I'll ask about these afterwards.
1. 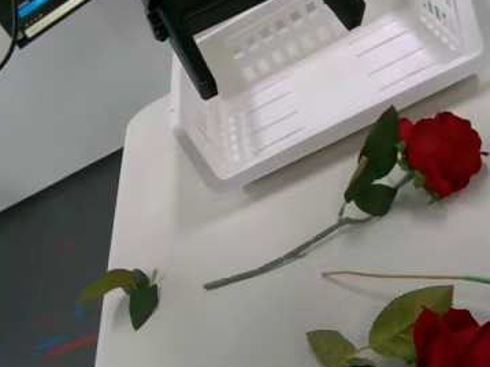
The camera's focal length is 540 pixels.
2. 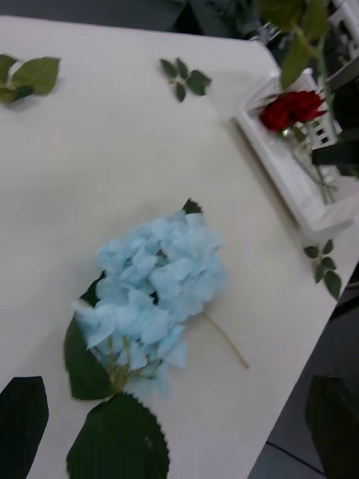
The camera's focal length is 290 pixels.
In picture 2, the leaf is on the left.
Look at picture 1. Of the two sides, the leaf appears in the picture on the right.
